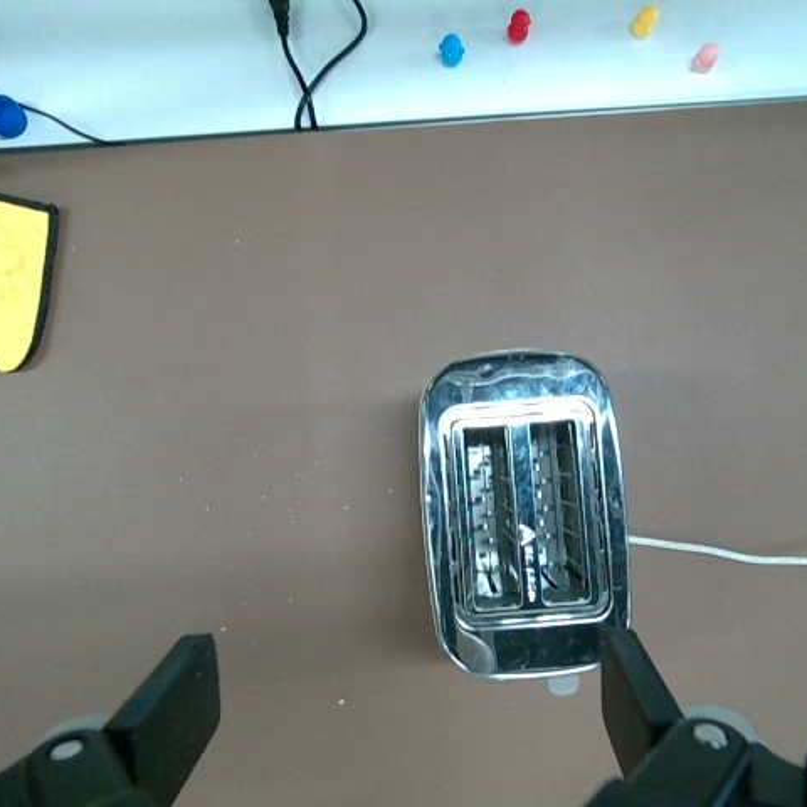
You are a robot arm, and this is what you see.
the toaster left-right relation to gripper: right
the toaster depth along approach from the gripper tips: 323 millimeters
